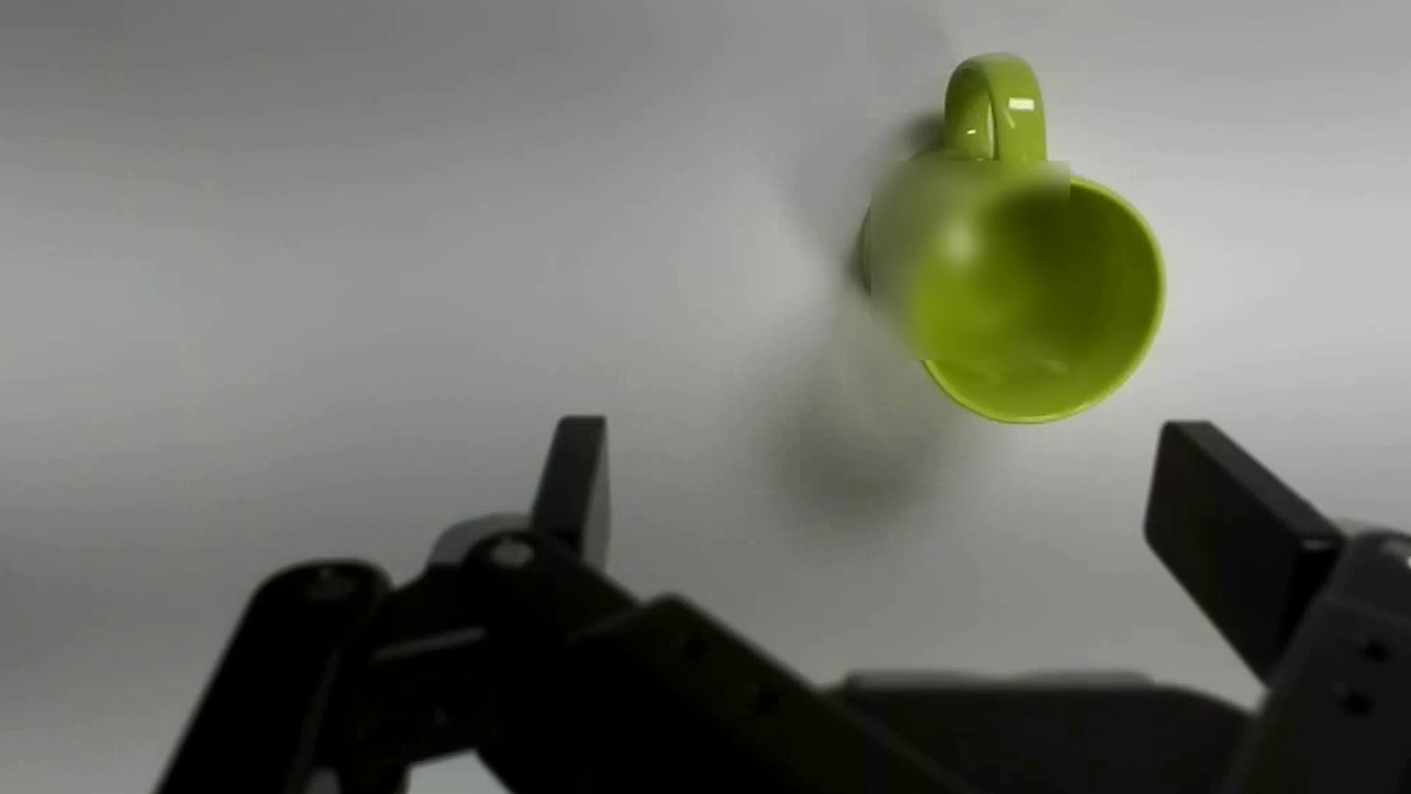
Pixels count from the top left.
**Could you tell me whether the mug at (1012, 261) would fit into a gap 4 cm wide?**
No.

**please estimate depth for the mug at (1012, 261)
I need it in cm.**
42.4

